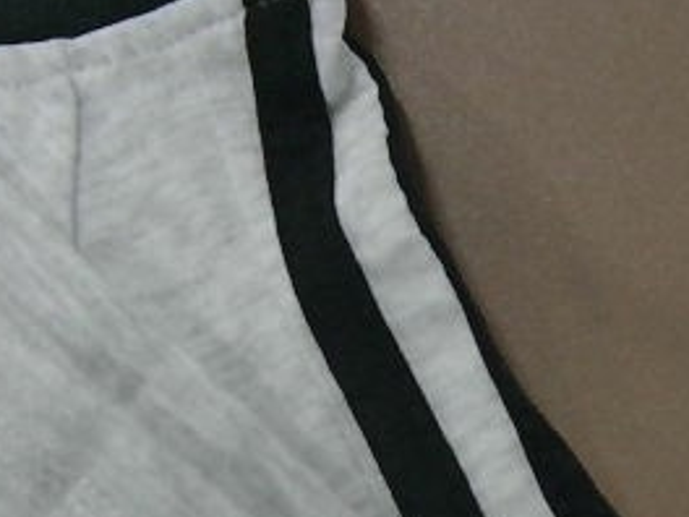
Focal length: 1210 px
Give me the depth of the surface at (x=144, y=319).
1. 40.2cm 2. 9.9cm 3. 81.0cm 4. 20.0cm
4. 20.0cm
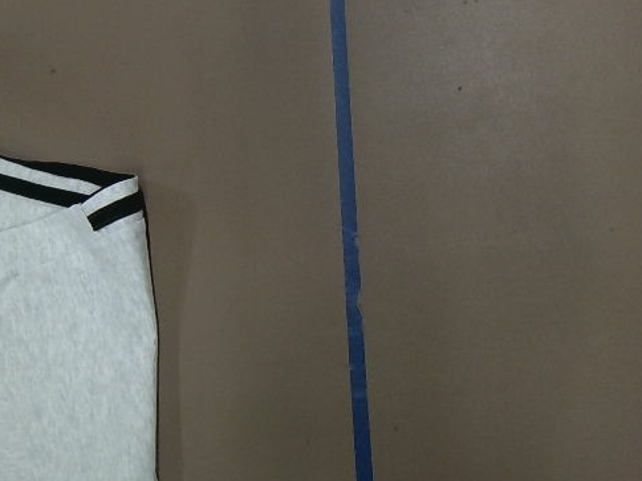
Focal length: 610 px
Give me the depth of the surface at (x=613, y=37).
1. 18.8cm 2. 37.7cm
2. 37.7cm
